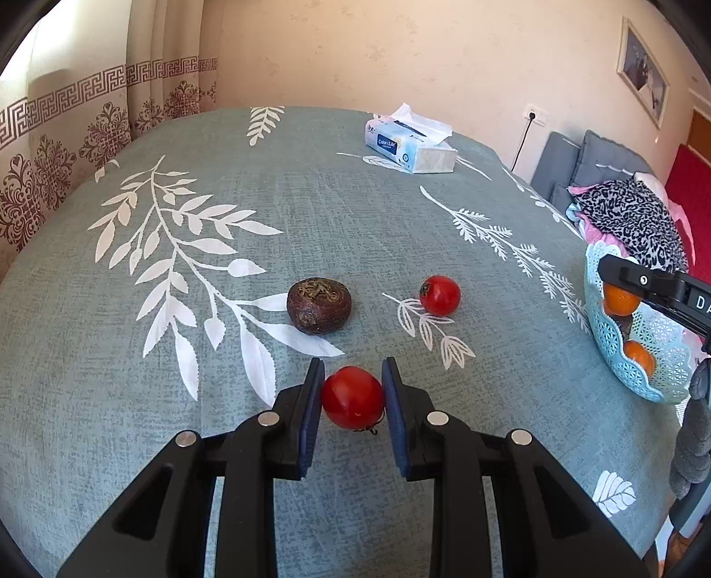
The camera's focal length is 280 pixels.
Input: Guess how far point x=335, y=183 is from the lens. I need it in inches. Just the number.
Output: 11.8
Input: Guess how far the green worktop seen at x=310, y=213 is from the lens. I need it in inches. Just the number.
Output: 10.0
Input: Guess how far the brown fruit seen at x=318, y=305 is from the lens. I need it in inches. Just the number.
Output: 6.2
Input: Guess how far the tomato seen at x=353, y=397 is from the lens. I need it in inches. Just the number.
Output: 4.0
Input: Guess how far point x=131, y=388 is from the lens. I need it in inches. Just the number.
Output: 4.4
